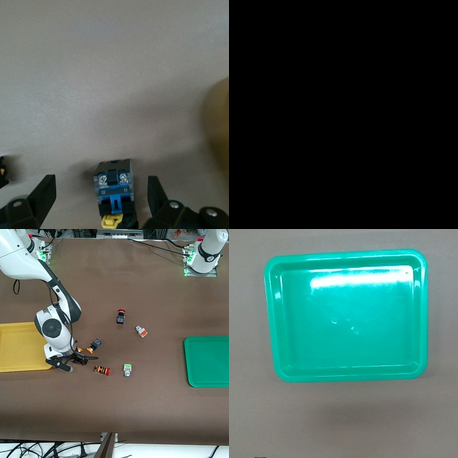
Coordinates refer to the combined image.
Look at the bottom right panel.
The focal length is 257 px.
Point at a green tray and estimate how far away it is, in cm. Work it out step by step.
Pixel: (346, 315)
Endpoints: (268, 320), (427, 313)
Apparent size = √((427 - 268)² + (320 - 313)²) = 159 px
Actual size ≈ 33.3 cm
Depth = focal length × actual size / apparent size = 257 × 33.3 / 159 = 53.8 cm
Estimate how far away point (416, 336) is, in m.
0.552
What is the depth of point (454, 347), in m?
0.564
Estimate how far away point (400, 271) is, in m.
0.536
